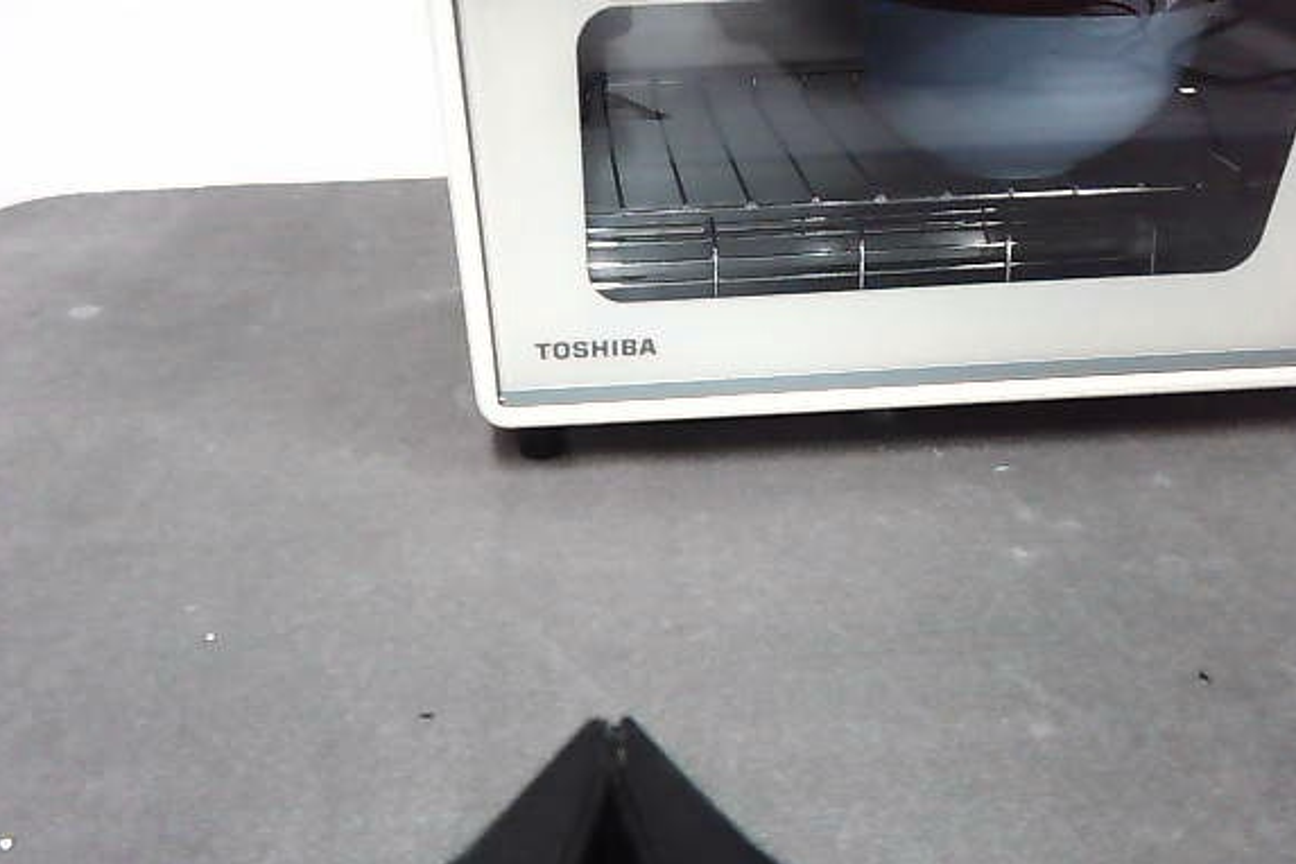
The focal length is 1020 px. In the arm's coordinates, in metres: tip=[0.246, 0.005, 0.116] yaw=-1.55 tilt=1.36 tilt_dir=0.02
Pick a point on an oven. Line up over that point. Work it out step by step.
Oven: pixel (926, 170)
Spot straight below the gripper: below the image
Offset right in the image ~ 0.099 m
Offset up in the image ~ 0.249 m
Image right, in the arm's axes = (cos(yaw), sin(yaw)) = (cos(-1.55), sin(-1.55)) = (0.021, -1.000)
Image up, in the arm's axes = (-sin(yaw), cos(yaw)) = (1.000, 0.021)
Move = offset right * image right + offset up * image up = 0.099 * (0.021, -1.000) + 0.249 * (1.000, 0.021) = (0.251, -0.094) m
New position = tip + move = (0.246, 0.005) + (0.251, -0.094) = (0.497, -0.089) m
Length of the move = sqrt(0.251**2 + (-0.094)**2) = 0.268 m
Lined up to begin with (within 0.02 m)? 0.268 >= 0.02, so no
